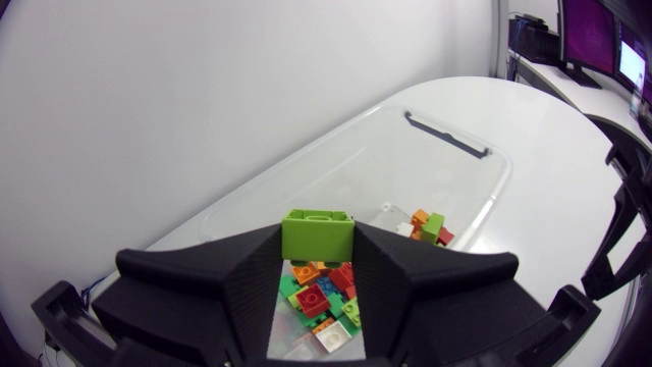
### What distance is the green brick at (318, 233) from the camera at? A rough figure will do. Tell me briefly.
About 96 millimeters.

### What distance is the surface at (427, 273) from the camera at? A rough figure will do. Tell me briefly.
About 41 millimeters.

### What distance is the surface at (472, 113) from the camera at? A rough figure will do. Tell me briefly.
About 513 millimeters.

